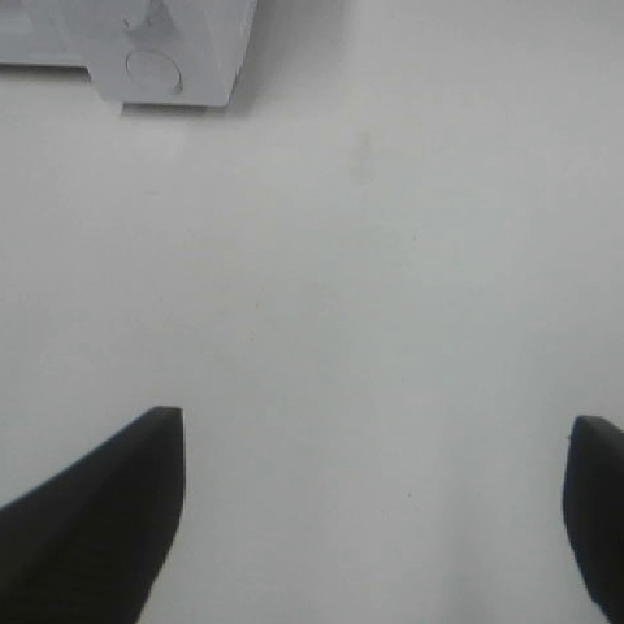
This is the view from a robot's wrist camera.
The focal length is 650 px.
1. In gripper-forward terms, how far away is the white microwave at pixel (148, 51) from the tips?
365 millimeters
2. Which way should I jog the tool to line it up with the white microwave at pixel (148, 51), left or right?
left
